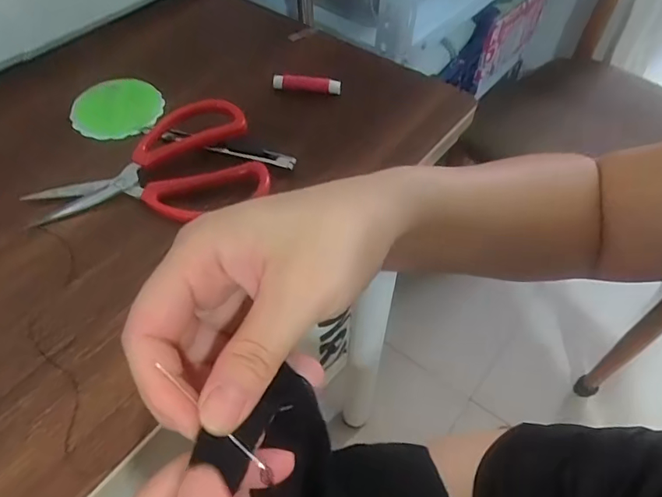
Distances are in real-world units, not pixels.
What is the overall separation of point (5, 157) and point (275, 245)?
42.3 centimetres

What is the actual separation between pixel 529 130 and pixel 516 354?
0.456 meters

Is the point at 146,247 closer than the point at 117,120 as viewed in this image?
Yes

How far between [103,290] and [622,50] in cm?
129.5

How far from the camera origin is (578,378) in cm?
100.1

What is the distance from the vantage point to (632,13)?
107.6 cm

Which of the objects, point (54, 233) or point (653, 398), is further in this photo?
point (653, 398)

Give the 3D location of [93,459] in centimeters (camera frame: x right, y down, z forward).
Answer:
(-11.6, 10.3, 25.2)

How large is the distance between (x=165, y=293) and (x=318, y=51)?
34.1cm

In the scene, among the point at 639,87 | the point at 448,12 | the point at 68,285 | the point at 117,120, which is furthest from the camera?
the point at 639,87

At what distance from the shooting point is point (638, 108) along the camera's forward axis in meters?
1.051

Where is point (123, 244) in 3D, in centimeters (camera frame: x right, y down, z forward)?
(-13.6, -0.2, 33.7)

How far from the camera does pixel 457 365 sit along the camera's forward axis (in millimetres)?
1016

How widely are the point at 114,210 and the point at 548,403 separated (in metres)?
0.940

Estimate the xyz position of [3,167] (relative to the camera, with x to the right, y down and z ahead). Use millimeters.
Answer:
(-308, -77, 484)

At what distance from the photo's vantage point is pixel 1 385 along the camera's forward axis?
276 millimetres

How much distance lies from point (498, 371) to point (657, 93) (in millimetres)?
644

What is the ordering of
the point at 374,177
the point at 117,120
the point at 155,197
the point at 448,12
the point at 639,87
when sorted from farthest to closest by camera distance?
the point at 639,87, the point at 448,12, the point at 117,120, the point at 155,197, the point at 374,177

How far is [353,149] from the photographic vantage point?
440mm

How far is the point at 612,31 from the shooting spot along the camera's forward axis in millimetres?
1099

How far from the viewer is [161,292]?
0.177m

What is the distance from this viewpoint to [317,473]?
0.367m

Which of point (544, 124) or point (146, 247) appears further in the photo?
point (544, 124)
